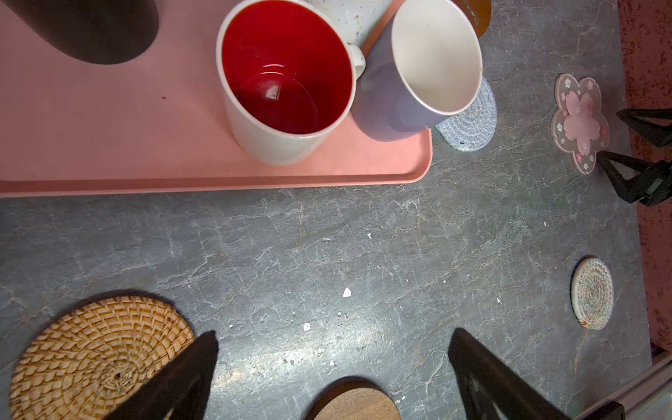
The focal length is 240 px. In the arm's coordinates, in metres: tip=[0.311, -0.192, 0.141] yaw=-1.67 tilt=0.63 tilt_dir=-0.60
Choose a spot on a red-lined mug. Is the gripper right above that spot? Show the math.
Red-lined mug: pixel (287, 72)
Going straight down, the gripper lands at: (282, 278)
Offset right in the picture ≈ -0.002 m
Offset up in the picture ≈ 0.172 m
Picture right, in the arm's axes = (cos(yaw), sin(yaw)) = (cos(-1.67), sin(-1.67)) = (-0.099, -0.995)
Picture up, in the arm's axes = (-sin(yaw), cos(yaw)) = (0.995, -0.099)
Move = offset right * picture right + offset up * picture up = -0.002 * (-0.099, -0.995) + 0.172 * (0.995, -0.099) = (0.171, -0.015) m
New position = tip + move = (0.311, -0.192) + (0.171, -0.015) = (0.482, -0.207) m
Distance to move = sqrt(0.171^2 + (-0.015)^2) = 0.172 m
Lined up (within 0.02 m)? 0.172 >= 0.02, so no
